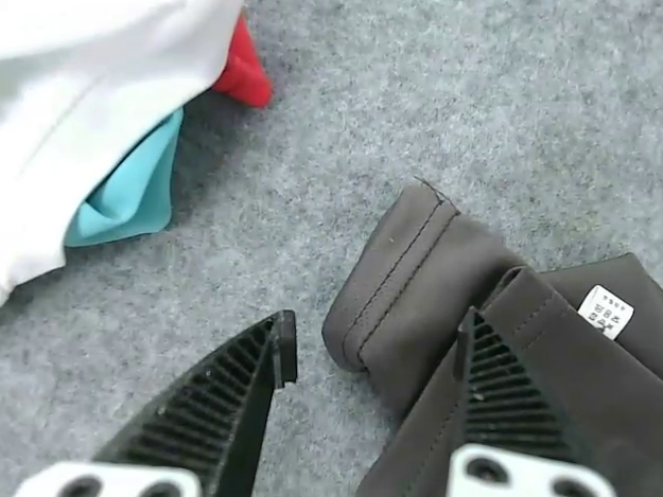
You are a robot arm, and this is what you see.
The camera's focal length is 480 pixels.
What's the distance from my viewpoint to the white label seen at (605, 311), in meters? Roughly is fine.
0.15
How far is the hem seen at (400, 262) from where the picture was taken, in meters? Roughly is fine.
0.16
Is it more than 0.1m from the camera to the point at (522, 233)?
yes
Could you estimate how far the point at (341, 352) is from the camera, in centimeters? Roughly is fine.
16
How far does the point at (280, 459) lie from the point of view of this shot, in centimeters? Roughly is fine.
16
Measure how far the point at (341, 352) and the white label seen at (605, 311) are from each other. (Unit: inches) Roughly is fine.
3
